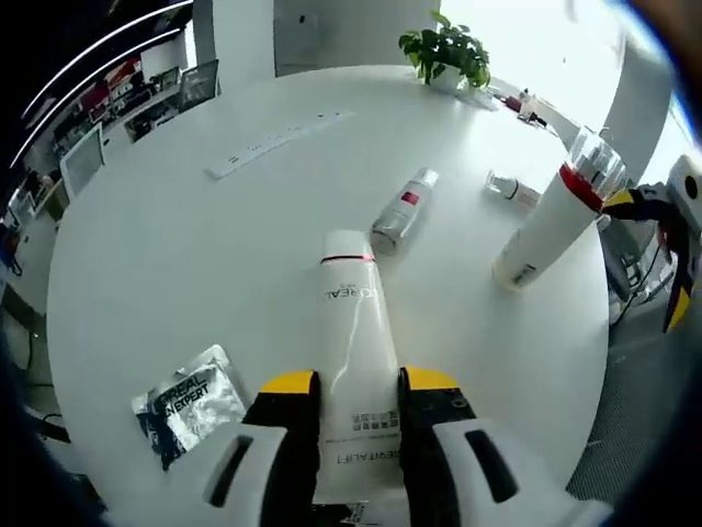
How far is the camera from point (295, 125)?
0.354 meters

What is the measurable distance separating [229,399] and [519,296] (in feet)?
0.873

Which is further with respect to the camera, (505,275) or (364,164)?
(364,164)

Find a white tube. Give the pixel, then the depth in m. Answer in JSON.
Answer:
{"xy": [353, 362], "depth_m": 0.106}

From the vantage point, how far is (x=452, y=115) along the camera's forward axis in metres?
0.472

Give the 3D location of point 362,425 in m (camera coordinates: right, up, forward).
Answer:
(0.003, -0.072, 0.085)

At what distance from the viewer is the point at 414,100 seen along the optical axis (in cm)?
51.5

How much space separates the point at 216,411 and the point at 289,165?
284 mm

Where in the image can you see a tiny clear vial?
(513, 188)

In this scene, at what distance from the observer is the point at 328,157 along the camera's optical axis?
0.290 m

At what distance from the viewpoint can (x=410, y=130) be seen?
0.370m

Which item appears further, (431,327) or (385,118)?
(385,118)

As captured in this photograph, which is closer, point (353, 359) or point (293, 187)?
point (353, 359)

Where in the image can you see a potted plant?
(444,53)

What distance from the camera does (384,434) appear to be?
0.082 meters

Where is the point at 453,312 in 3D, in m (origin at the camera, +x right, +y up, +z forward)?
(0.081, -0.040, 0.176)

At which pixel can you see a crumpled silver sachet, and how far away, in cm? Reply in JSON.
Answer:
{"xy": [188, 404], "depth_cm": 11.6}

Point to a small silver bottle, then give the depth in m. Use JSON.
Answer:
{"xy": [402, 209], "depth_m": 0.199}

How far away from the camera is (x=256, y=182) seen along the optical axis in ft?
0.835

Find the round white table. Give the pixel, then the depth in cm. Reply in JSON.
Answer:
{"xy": [163, 253], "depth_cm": 18.9}

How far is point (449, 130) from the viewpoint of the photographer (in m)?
0.400

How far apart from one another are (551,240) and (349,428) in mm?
182

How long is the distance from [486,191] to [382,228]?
0.202 meters
